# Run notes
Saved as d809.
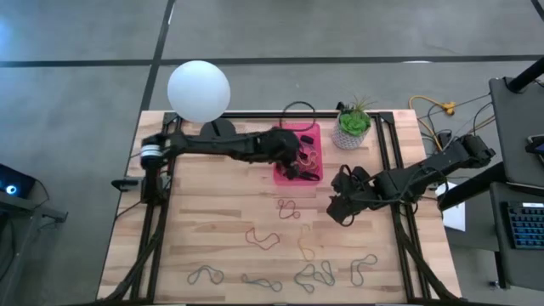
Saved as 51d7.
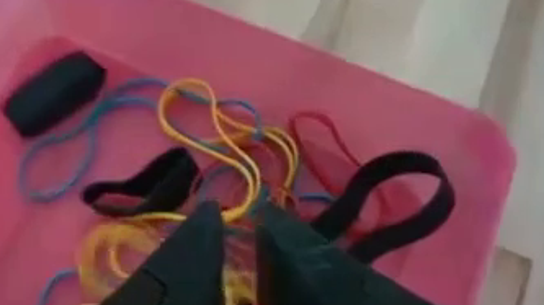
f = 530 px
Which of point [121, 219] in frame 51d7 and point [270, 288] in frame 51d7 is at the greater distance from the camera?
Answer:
point [121, 219] in frame 51d7
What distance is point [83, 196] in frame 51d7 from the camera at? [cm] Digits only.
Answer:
23.6
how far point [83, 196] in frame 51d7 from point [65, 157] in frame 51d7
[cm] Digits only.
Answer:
3.9
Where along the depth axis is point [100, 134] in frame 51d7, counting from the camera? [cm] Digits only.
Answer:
27.1
